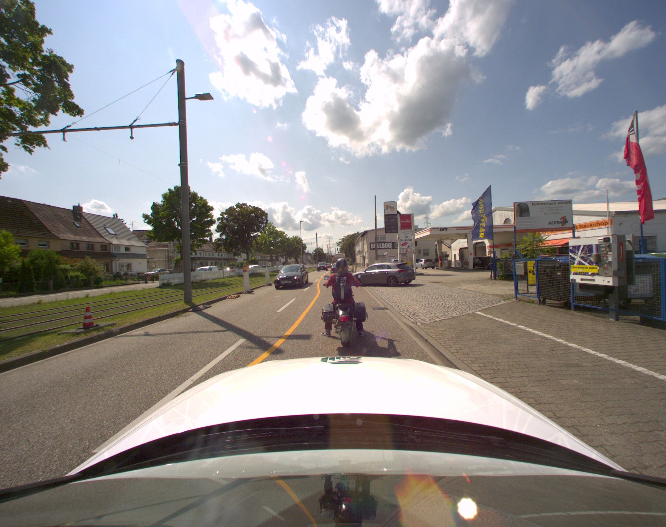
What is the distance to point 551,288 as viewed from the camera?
22.7 ft

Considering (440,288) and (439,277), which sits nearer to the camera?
(440,288)

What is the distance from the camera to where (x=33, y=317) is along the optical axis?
29.2 feet

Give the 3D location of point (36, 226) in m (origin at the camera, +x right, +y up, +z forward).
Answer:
(-35.11, 4.11, 29.10)

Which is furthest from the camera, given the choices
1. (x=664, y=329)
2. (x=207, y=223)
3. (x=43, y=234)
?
(x=43, y=234)

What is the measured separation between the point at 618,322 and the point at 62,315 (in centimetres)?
1635

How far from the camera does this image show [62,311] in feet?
33.6

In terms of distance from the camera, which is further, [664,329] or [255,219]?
[255,219]

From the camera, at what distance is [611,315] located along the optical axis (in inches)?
216

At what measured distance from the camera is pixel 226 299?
12.3 meters

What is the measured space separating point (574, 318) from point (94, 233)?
5057 cm

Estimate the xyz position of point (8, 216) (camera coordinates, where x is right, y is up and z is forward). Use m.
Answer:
(-35.85, 4.88, 27.14)

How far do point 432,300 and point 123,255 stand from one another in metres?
46.6

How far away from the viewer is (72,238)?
31666mm

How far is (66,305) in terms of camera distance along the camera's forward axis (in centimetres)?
1186

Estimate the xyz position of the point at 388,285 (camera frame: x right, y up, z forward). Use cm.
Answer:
(306, -139, 1484)

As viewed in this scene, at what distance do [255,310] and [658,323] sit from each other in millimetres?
9654

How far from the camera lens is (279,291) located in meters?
14.0

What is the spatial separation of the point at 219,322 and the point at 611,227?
29.5m

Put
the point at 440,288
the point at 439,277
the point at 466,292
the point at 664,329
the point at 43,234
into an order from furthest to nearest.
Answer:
the point at 43,234 → the point at 439,277 → the point at 440,288 → the point at 466,292 → the point at 664,329

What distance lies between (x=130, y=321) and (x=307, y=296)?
632 cm

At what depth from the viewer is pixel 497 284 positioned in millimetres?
12962
